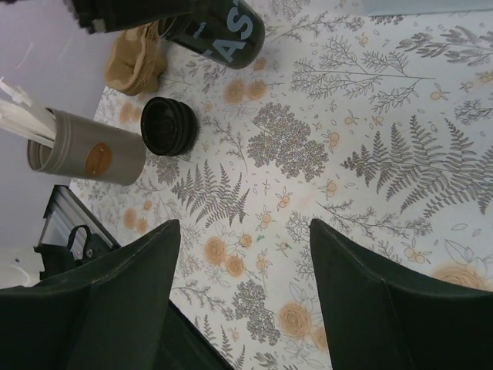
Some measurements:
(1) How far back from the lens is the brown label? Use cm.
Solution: 49.3 cm
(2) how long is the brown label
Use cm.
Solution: 5.4 cm
